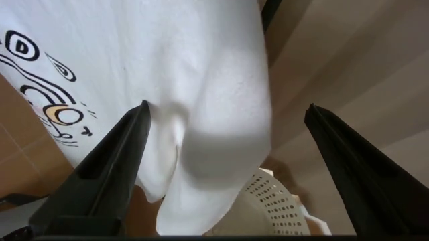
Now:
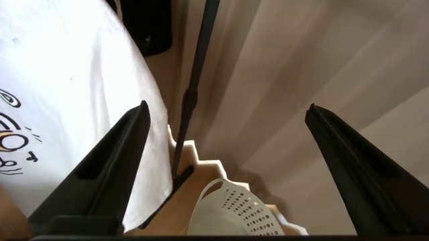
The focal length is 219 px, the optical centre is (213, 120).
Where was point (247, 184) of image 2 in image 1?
[271, 171]
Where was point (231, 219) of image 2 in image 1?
[252, 204]
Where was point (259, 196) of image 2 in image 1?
[285, 185]
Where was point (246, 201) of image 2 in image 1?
[270, 188]
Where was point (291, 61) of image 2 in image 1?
[347, 48]
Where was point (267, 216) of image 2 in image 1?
[291, 206]
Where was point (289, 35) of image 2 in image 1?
[352, 18]
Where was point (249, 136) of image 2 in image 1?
[282, 124]
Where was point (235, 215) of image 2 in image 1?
[257, 200]
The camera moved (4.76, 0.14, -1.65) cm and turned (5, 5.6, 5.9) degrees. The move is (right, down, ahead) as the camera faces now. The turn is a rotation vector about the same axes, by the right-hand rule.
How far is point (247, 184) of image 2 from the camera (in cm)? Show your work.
Match in image 1: (271, 171)
Lens distortion: small
Without the rotation = (271, 171) rotated by (-5, -5.6, -5.9) degrees = (256, 185)
Shift in x = 256 − 247 = 9 px, too small to triangulate
Depth by eye ≈ 114.5 cm
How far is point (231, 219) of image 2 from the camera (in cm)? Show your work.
Match in image 1: (252, 204)
Lens distortion: small
Without the rotation = (252, 204) rotated by (-5, -5.6, -5.9) degrees = (241, 222)
Shift in x = 241 − 231 = 10 px
Pixels from centre = 241 − 213 = 28 px
Depth = (focal length × move right − pixels from centre × move ahead) ÷ shift = (219 × 4.76 − 28 × (-1.65)) ÷ 10 = (1042.44 − (-46.2)) ÷ 10 = 1088.64 ÷ 10 = 108.9 cm
